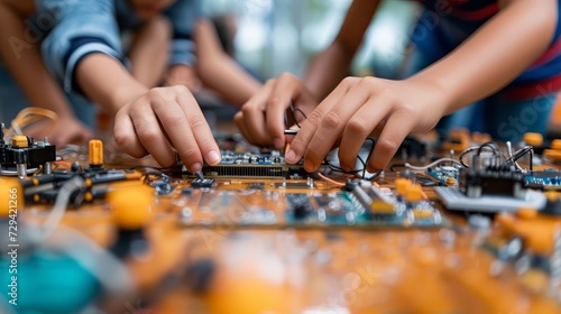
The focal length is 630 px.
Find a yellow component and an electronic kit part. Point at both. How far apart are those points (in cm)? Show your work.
Yellow component: at (131, 206), depth ≈ 39.7 cm
Electronic kit part: at (488, 201), depth ≈ 46.6 cm
Difference across the image ≈ 24.8 cm
Depth difference = 46.6 − 39.7 = 6.9 cm
Straight-line distance = √(difference across the image² + depth difference²) = √(24.8² + 6.9²) = 25.7 cm
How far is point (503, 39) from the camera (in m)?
0.662
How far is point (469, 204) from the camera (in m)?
0.464
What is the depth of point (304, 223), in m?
0.444
